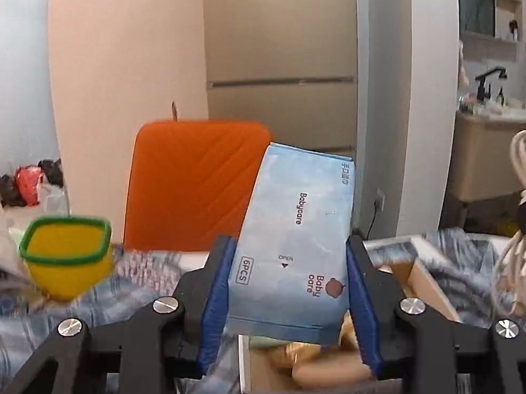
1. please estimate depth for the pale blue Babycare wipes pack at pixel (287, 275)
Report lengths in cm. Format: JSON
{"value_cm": 10}
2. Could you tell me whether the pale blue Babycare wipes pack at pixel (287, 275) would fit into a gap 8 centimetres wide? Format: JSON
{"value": true}
